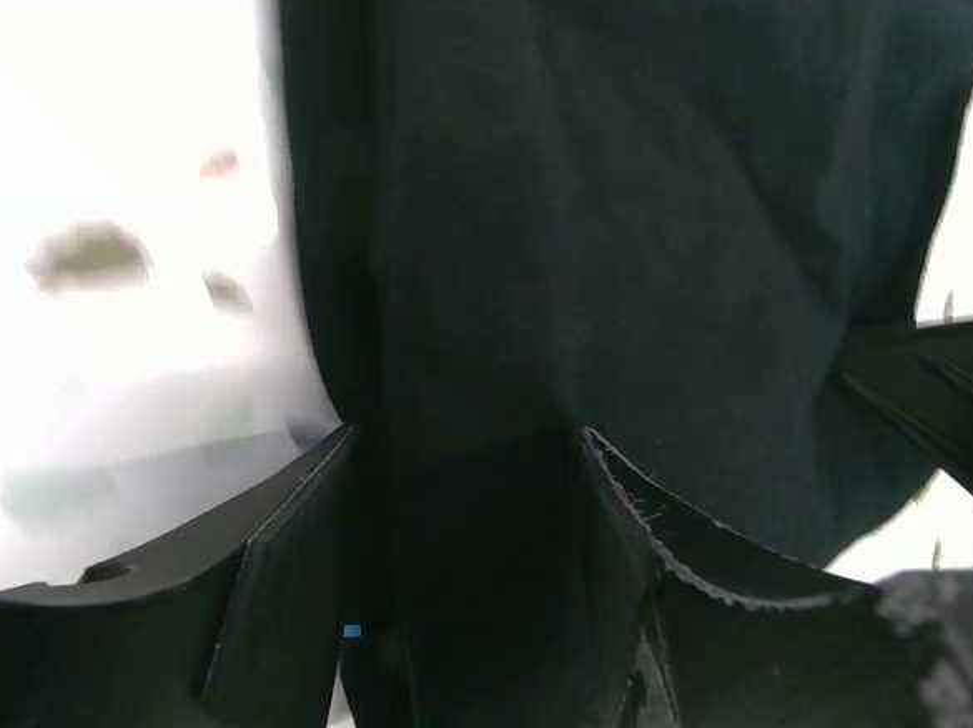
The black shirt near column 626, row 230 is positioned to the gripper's right.
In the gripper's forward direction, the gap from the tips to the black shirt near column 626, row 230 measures 6.2 cm.
